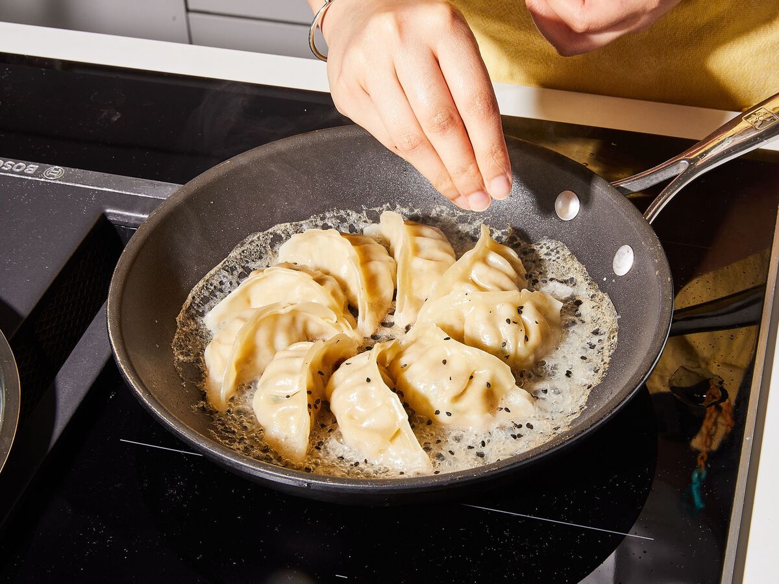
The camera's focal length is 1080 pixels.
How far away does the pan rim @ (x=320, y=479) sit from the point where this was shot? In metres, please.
Approximately 0.451 metres.
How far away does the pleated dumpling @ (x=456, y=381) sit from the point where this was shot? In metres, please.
Approximately 0.530 metres.
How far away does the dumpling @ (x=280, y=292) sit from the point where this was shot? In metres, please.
Approximately 0.585 metres.
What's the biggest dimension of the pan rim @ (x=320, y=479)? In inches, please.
It's about 8.6 inches long.
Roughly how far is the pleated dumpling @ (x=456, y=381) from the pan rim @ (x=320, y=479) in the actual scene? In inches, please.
The distance is about 4.2 inches.
